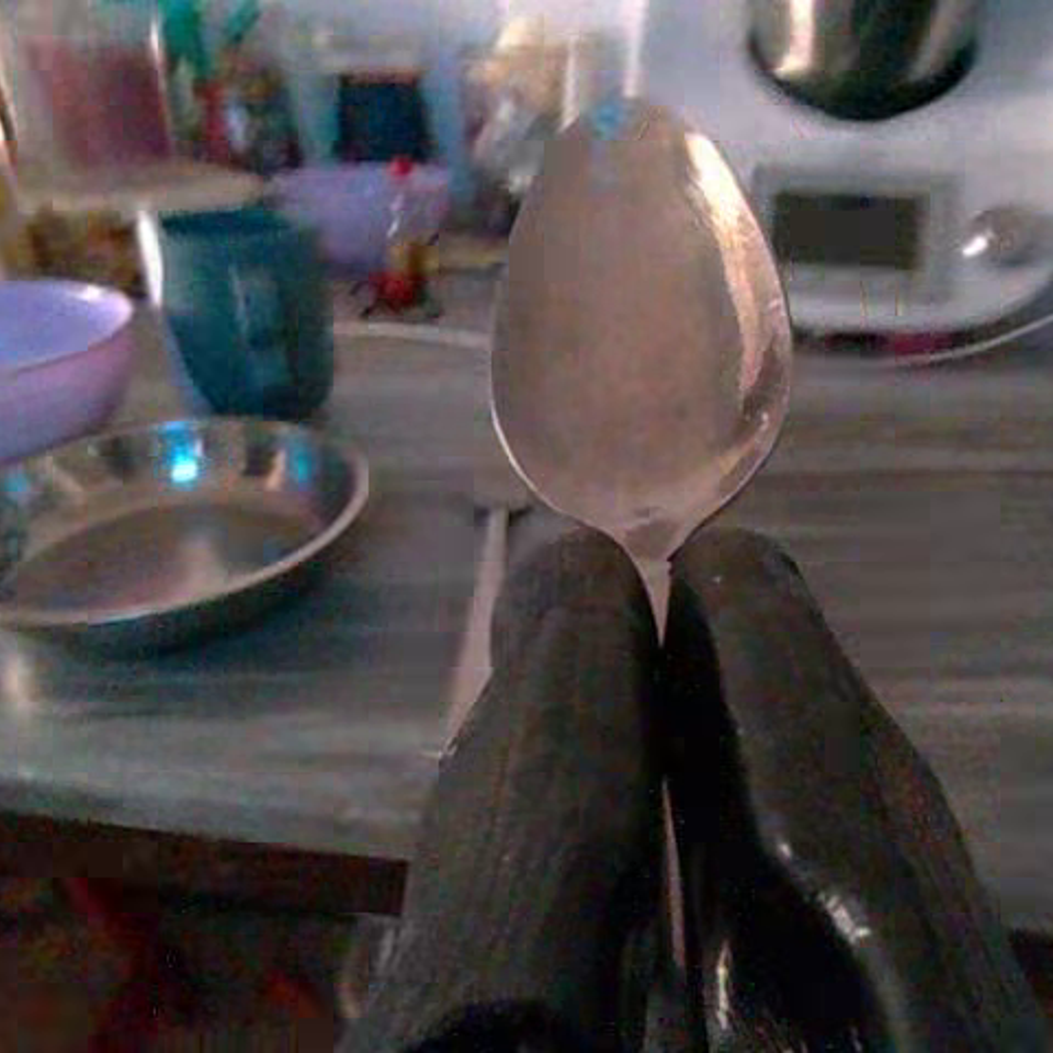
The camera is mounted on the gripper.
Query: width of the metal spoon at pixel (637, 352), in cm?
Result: 4.5cm.
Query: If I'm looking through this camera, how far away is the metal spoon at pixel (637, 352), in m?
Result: 0.121m.
